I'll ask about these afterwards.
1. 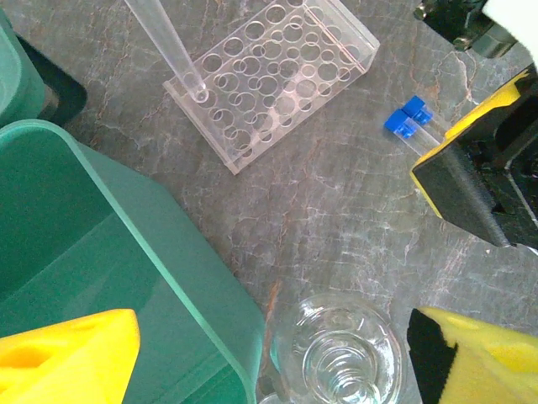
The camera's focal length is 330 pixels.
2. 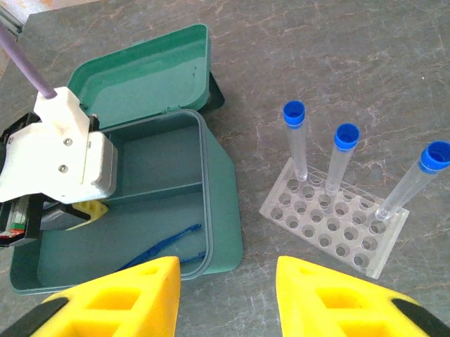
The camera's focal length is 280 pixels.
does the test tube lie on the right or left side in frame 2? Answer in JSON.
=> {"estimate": "right"}
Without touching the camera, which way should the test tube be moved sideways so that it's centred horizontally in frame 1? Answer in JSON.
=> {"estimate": "right"}
